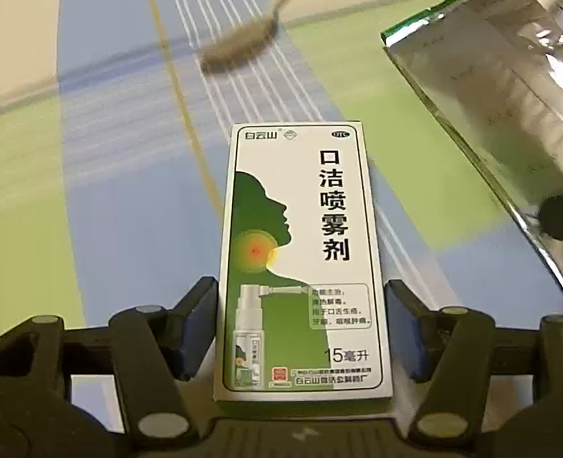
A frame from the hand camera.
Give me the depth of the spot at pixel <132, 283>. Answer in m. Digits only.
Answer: 0.190
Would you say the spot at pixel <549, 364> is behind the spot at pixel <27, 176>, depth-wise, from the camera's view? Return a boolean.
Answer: false
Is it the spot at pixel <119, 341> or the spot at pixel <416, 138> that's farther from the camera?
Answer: spot at pixel <416, 138>
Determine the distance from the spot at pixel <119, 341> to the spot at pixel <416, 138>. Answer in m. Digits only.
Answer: 0.183
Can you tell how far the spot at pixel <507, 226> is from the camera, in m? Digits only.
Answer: 0.201
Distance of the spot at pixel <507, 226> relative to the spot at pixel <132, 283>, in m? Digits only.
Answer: 0.166
